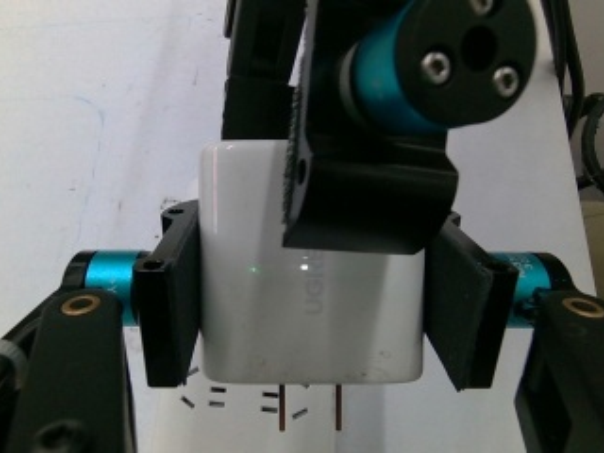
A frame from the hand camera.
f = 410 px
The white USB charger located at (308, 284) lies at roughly 0.08 m from the camera.
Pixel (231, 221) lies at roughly 0.08 m from the camera.
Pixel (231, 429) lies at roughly 0.19 m from the camera.
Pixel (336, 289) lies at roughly 0.08 m from the camera.
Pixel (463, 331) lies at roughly 0.07 m from the camera.
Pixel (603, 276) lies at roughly 0.33 m from the camera.
